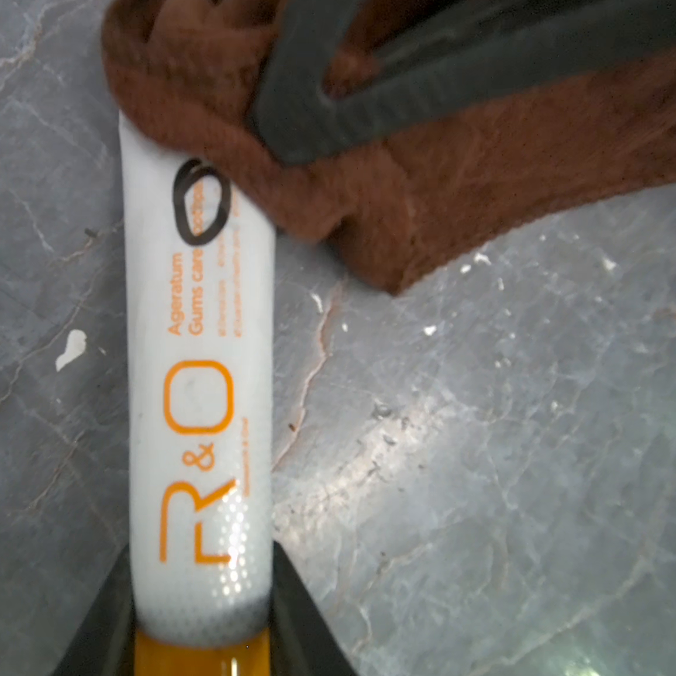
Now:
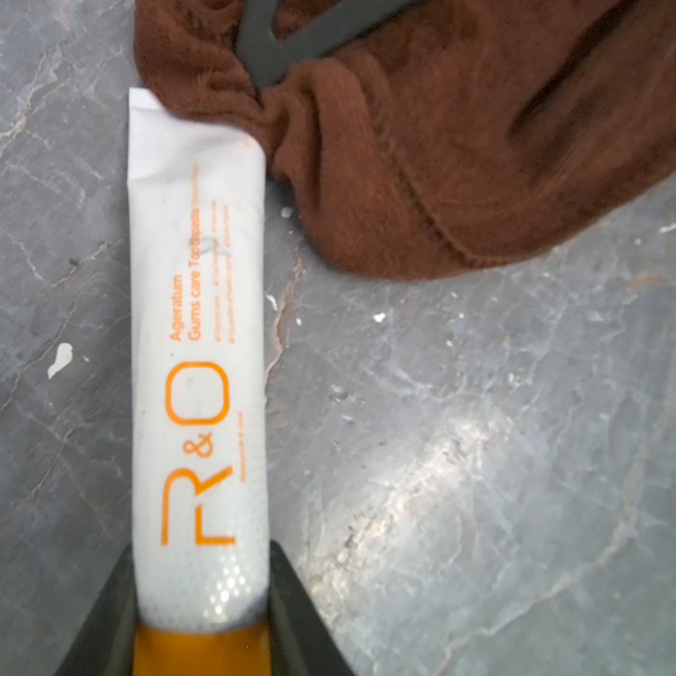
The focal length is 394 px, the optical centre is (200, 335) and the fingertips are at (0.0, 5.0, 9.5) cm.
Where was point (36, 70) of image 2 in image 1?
out of view
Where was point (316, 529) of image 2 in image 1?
[348, 555]
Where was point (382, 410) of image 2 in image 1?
[425, 431]
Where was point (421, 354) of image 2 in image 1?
[469, 374]
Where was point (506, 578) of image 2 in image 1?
[530, 609]
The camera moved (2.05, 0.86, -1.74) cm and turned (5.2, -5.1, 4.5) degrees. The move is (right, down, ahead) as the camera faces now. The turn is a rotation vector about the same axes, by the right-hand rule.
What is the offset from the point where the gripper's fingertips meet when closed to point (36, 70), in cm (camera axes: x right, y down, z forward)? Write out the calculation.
Match in image 1: out of view, so can't triangulate
Estimated depth: about 15.0 cm
Right of the camera: about -6.2 cm
Down from the camera: about -9.5 cm
From the fingertips = (right, down, depth) - fingertips = (-6.2, -9.5, 15.0) - (0.0, 5.0, 9.5) = (-6.2, -14.5, 5.5) cm
Is that point where the fingertips would close? no
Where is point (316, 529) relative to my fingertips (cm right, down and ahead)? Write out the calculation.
Match in image 1: (348, 555)
Lens distortion: small
Corrected for the turn = (348, 555) rotated by (-5.2, 5.1, -4.5) degrees = (420, 600)
Shift in x = 420 - 316 = 104 px
Pixels from centre = 420 - 200 = 220 px
Depth = (focal length * move right - pixels from centre * move ahead) / shift = (394 * 2.05 - 220 * (-1.74)) / 104 = (807.7 - (-382.8)) / 104 = 1190.5 / 104 = 11.4 cm
Right of the camera: about 3.4 cm
Down from the camera: about 5.3 cm
From the fingertips = (right, down, depth) - fingertips = (3.4, 5.3, 11.4) - (0.0, 5.0, 9.5) = (3.4, 0.3, 1.9) cm
Is that point where the fingertips would close? no
